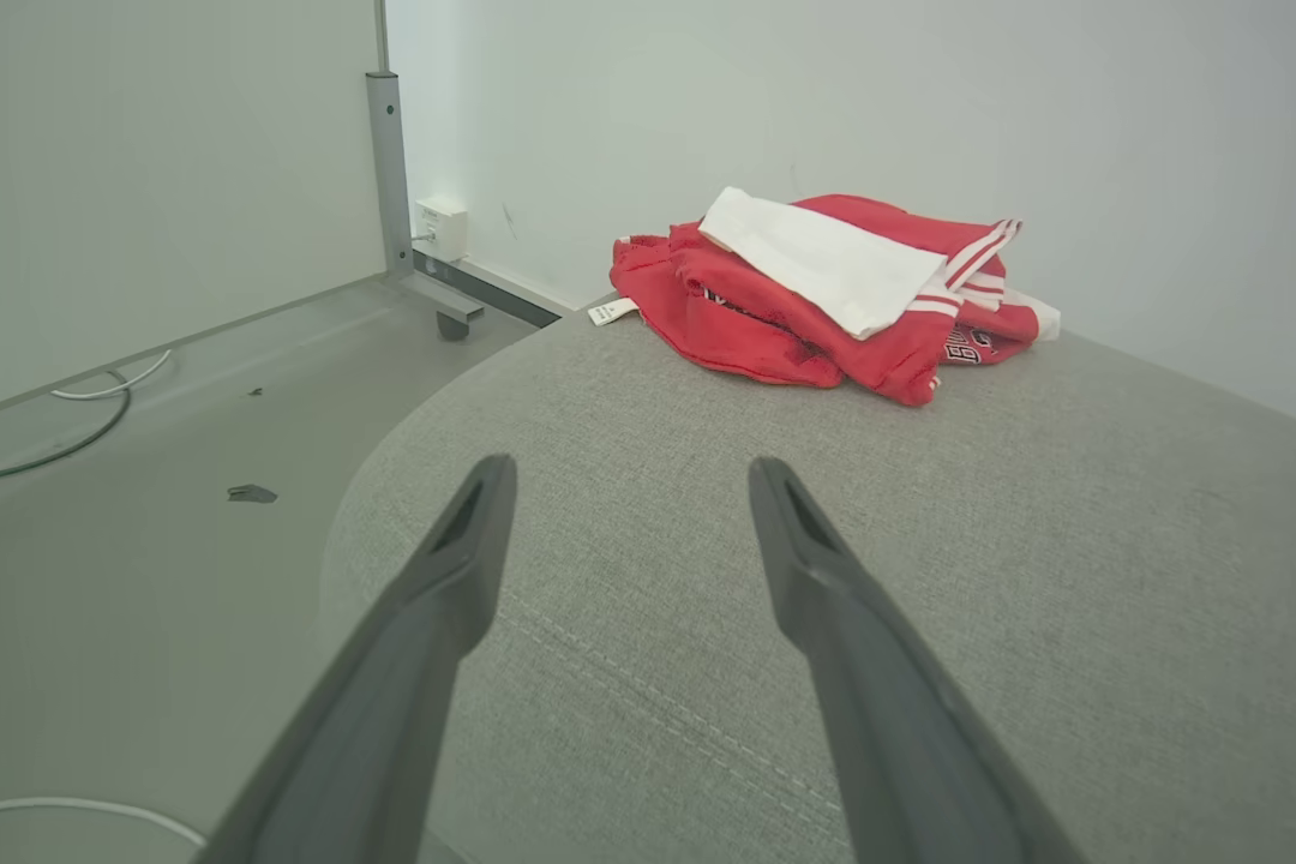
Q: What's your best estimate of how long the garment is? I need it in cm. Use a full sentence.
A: End to end, the garment spans about 12.9 centimetres.
